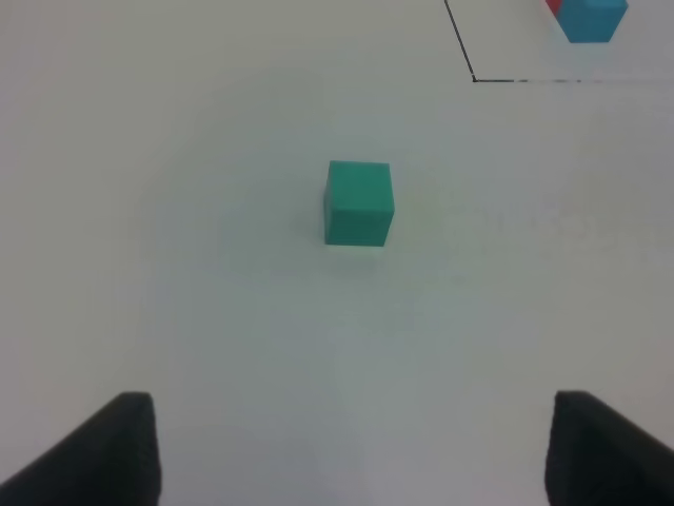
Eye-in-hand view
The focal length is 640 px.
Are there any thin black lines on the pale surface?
Yes, there are thin black lines on the surface near the top right.
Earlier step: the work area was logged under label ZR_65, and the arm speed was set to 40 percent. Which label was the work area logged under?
ZR_65
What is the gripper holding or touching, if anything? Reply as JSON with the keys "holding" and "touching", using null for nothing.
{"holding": null, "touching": null}
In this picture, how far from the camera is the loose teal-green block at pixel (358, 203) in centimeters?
About 39.5 centimeters.
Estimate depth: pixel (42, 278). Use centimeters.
About 39.0 centimeters.
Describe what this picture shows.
A green block sits on a pale surface between two dark gripper fingers, with a blue block and part of something red at the top right near thin black lines.
